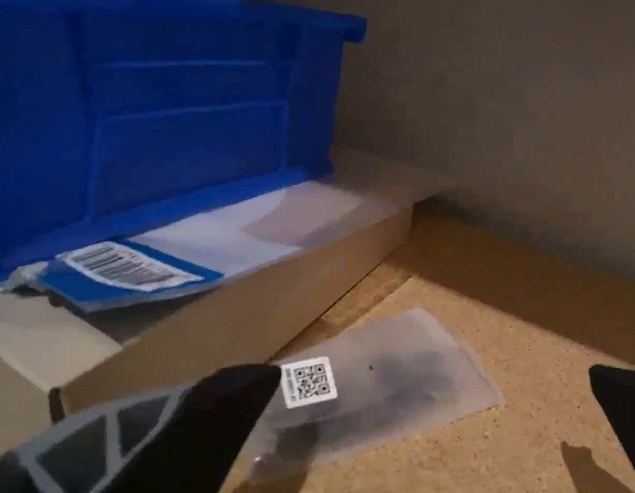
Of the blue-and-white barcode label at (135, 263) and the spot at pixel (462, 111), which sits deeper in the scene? the spot at pixel (462, 111)
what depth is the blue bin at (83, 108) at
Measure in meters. about 0.151m
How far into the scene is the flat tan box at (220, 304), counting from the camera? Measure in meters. about 0.159m
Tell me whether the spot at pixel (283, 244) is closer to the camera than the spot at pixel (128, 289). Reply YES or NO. NO
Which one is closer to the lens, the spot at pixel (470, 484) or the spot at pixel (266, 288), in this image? the spot at pixel (470, 484)
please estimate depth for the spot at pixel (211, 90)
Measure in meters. about 0.184m
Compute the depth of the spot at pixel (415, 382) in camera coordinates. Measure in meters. about 0.177m
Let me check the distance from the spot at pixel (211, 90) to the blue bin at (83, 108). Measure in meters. about 0.047m
